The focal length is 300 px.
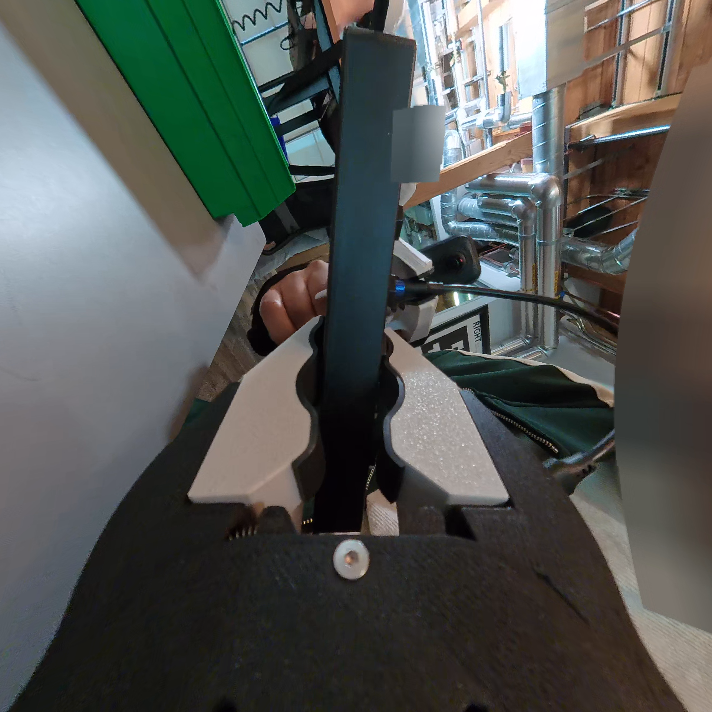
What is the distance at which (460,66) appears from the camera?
3643 millimetres

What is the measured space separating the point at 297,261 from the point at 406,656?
2.66 metres

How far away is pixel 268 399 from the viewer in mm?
89

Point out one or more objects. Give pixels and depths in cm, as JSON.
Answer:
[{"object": "plug", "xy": [404, 287], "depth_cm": 13.8}, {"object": "long black USB hub", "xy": [369, 193], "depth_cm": 8.9}, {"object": "green bin", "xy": [211, 115], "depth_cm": 28.5}]

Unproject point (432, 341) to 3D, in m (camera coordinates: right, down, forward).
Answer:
(0.233, -0.044, 0.912)

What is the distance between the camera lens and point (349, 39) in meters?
0.08

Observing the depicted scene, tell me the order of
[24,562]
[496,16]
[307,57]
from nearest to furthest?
[24,562] < [307,57] < [496,16]

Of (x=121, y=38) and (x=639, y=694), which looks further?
(x=121, y=38)

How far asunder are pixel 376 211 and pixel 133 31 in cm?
33.2

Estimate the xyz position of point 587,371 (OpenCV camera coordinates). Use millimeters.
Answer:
(2199, 150, 2837)

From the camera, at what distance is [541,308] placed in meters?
2.87

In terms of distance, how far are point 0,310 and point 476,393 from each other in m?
0.30

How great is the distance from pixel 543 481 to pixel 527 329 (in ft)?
11.91

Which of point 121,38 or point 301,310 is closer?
point 301,310

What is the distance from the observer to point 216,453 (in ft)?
0.24

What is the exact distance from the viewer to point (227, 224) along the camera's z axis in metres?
0.39

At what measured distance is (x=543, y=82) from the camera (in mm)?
2041

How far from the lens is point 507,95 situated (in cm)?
240.2
